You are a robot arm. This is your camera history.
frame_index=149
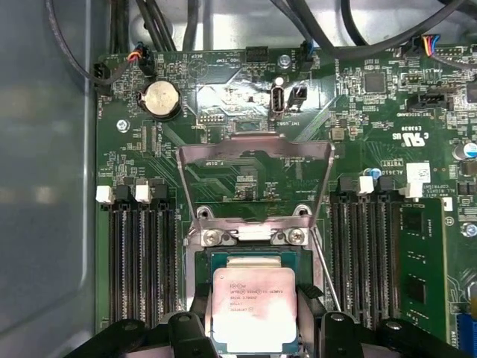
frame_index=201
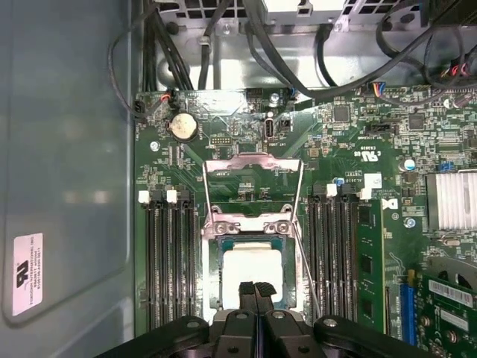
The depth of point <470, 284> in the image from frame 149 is 0.162 m.
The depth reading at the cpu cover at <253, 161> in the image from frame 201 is 0.225 m.
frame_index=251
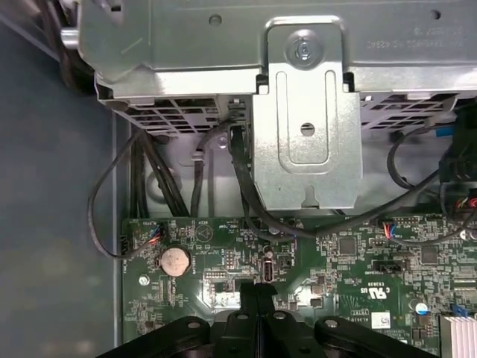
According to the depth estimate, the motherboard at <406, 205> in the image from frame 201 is 0.225 m from the camera.
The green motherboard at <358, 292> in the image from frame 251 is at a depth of 0.209 m.
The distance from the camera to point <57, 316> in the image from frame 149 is 0.138 m.
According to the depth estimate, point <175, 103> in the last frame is 0.149 m from the camera.
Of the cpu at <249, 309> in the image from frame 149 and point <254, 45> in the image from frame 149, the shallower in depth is the cpu at <249, 309> in the image from frame 149.
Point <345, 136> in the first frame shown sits 0.169 m from the camera.
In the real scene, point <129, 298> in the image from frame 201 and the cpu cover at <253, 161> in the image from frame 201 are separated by 0.139 m, point to point.
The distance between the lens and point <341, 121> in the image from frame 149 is 0.168 m.
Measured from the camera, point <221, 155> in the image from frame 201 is 0.230 m away.
